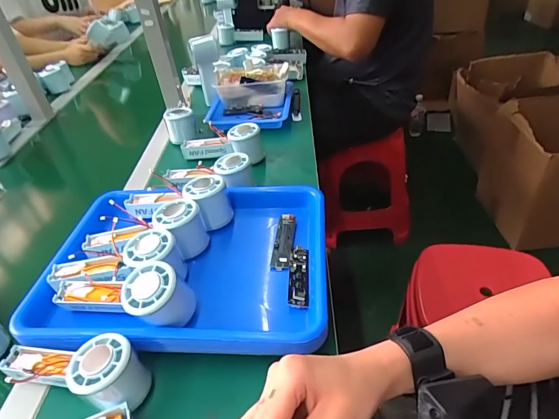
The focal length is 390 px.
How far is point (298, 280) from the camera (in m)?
0.45
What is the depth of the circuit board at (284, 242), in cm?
50.2
